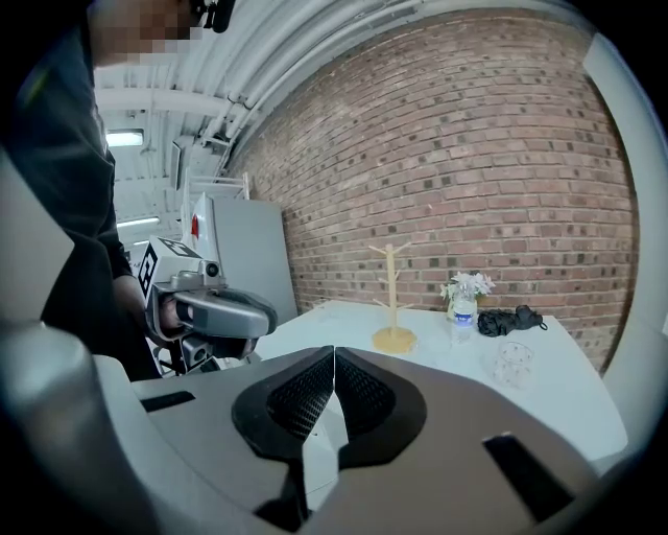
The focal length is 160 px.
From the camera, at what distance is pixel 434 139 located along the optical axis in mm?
527

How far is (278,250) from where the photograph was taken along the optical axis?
45.01 inches

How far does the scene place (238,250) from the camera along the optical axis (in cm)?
89.9

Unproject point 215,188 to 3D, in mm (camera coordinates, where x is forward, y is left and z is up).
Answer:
(1278, 1212, 820)

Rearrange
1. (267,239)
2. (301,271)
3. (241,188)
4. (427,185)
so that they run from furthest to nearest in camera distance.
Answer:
1. (241,188)
2. (301,271)
3. (267,239)
4. (427,185)

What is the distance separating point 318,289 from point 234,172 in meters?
2.113

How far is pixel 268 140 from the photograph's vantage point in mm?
1230

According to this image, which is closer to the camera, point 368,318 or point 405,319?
point 405,319

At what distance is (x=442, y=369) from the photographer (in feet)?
1.118

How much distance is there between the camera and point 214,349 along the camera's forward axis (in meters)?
0.161

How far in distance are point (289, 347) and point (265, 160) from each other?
1.637m

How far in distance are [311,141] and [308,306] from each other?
1.264 meters

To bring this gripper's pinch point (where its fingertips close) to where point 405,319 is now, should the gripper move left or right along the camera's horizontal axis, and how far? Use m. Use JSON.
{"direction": "right", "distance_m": 0.328}

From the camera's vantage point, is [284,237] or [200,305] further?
[284,237]

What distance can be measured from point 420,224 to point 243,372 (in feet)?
2.592

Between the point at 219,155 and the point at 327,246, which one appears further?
the point at 219,155

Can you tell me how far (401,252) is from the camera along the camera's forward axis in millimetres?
745

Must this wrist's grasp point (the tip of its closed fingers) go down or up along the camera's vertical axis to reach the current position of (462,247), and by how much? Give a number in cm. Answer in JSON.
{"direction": "up", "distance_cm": 14.8}

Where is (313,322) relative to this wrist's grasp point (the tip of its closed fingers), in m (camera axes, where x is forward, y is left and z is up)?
(0.666, 0.100, -0.217)

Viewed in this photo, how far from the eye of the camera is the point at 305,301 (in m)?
1.277

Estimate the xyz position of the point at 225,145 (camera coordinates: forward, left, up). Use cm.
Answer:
(144.7, 136.8, 155.4)

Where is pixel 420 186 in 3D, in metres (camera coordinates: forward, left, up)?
(0.626, -0.393, 0.380)

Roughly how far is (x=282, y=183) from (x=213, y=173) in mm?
1840

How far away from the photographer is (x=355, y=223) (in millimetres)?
872

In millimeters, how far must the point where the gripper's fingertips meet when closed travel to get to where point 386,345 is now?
481

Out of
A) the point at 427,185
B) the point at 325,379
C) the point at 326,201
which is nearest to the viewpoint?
the point at 325,379

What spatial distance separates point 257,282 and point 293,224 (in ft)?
1.725
